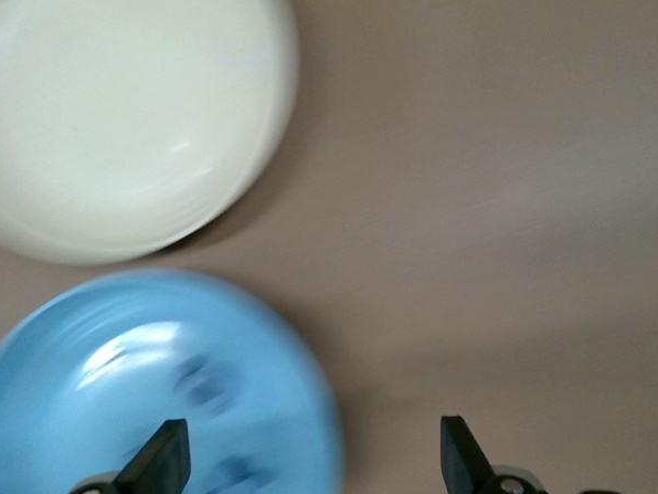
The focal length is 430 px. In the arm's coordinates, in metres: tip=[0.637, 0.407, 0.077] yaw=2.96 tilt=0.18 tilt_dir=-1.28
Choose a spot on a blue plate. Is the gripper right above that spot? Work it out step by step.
Blue plate: pixel (88, 332)
Where the gripper would land: (336, 377)
Offset right in the picture ≈ -0.145 m
Offset up in the picture ≈ 0.027 m
Picture right, in the arm's axes = (cos(yaw), sin(yaw)) = (cos(2.96), sin(2.96)) = (-0.984, 0.181)
Picture up, in the arm's axes = (-sin(yaw), cos(yaw)) = (-0.181, -0.984)
Move = offset right × picture right + offset up × picture up = -0.145 × (-0.984, 0.181) + 0.027 × (-0.181, -0.984) = (0.138, -0.053) m
Goal = tip + move = (0.637, 0.407) + (0.138, -0.053) = (0.775, 0.354) m
Length of the move = √(0.138² + (-0.053)²) = 0.148 m
Lined up (within 0.02 m)? 0.148 ≥ 0.02, so no
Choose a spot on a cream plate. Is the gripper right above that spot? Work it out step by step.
Cream plate: pixel (131, 123)
Where the gripper would land: (336, 377)
Offset right in the picture ≈ -0.120 m
Offset up in the picture ≈ 0.151 m
Picture right, in the arm's axes = (cos(yaw), sin(yaw)) = (cos(2.96), sin(2.96)) = (-0.984, 0.181)
Picture up, in the arm's axes = (-sin(yaw), cos(yaw)) = (-0.181, -0.984)
Move = offset right × picture right + offset up × picture up = -0.120 × (-0.984, 0.181) + 0.151 × (-0.181, -0.984) = (0.091, -0.170) m
Goal = tip + move = (0.637, 0.407) + (0.091, -0.170) = (0.728, 0.237) m
Length of the move = √(0.091² + (-0.170)²) = 0.193 m
Lined up (within 0.02 m)? 0.193 ≥ 0.02, so no
